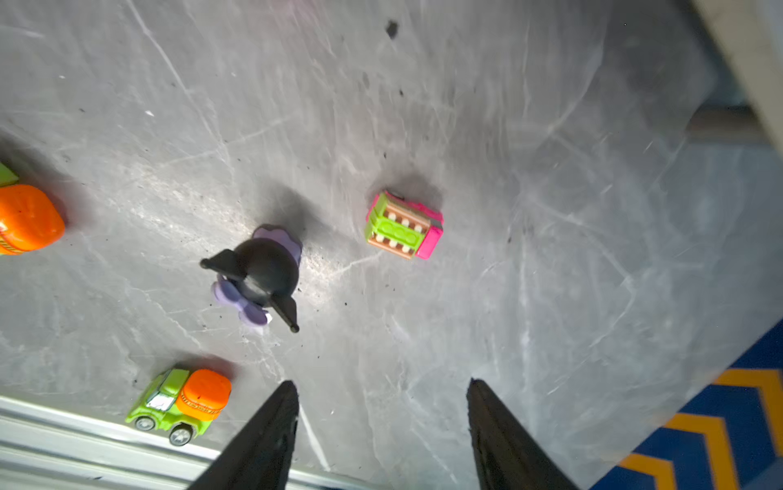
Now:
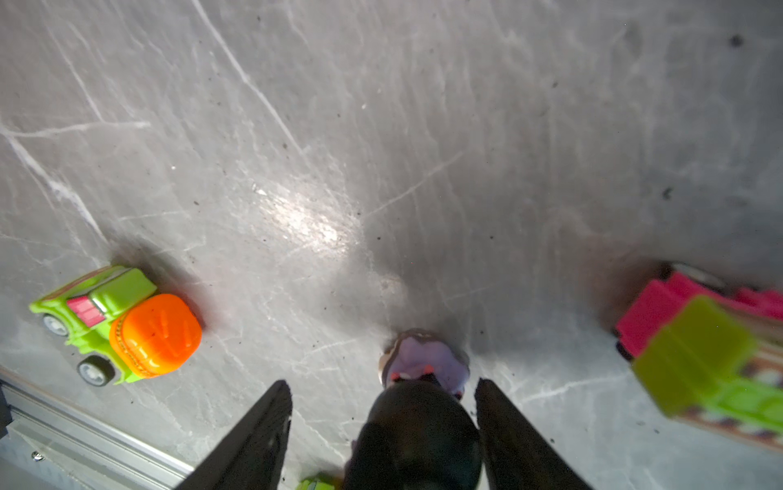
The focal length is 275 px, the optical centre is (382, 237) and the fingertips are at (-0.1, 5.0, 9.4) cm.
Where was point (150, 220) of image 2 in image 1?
[21, 116]
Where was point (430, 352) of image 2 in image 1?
[270, 237]
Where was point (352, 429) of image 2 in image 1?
[210, 315]
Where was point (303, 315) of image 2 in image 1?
[174, 214]
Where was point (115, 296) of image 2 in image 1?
out of view
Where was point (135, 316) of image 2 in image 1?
[2, 193]
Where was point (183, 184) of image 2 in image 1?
[70, 92]
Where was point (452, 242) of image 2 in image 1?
[286, 168]
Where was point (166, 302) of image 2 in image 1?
[31, 191]
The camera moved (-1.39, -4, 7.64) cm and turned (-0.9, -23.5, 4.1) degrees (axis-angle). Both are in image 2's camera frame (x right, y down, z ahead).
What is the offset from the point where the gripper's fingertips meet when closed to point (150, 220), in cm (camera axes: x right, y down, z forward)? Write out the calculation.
In image 1: (21, 116)
Lens distortion: small
With the camera's turn undone = (21, 116) rotated by (0.9, 23.5, -4.1) degrees = (223, 164)
Disparity in x = 223 - 150 = 73 px
Pixels from centre = 223 - 382 = -159 px
Depth = (focal length * move right - pixels from centre * move ahead) / disparity = (275 * (-1.39) - (-159) * 7.64) / 73 = (-382.25 - (-1214.76)) / 73 = 832.51 / 73 = 11.4 cm
Right of the camera = (x - centre x) * depth / focal length = (150 - 382) * 11.4 / 275 = -9.6 cm
Down from the camera = (y - centre y) * depth / focal length = (220 - 237) * 11.4 / 275 = -0.7 cm
Offset = (right, down, depth) - fingertips = (-9.6, -0.7, 11.4) - (-0.1, 5.0, 9.4) = (-9.5, -5.7, 2.0) cm
Between the fingers? no
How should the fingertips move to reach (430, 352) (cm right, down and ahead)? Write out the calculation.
In image 1: (270, 237)
Lens distortion: small
With the camera's turn undone = (270, 237) rotated by (0.9, 23.5, -4.1) degrees = (388, 236)
Disparity in y = 236 - 352 = -116 px
Pixels from centre = 236 - 237 = -1 px
Depth = (focal length * move down - pixels from centre * move ahead) / disparity = (275 * (-4) - (-1) * 7.64) / (-116) = (-1100 - (-7.64)) / (-116) = -1092.36 / (-116) = 9.4 cm
Right of the camera ≈ 1.6 cm
Down from the camera ≈ 3.7 cm
Offset = (right, down, depth) - fingertips = (1.6, 3.7, 9.4) - (-0.1, 5.0, 9.4) = (1.7, -1.3, 0.0) cm
Between the fingers? maybe
